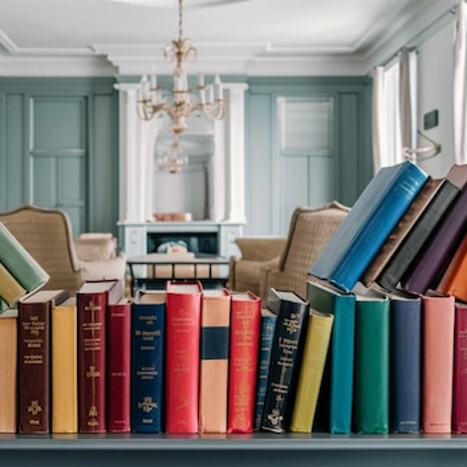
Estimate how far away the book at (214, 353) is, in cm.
109.8
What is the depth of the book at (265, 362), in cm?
110.0
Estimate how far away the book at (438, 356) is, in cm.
107.6
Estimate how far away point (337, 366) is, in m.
1.082
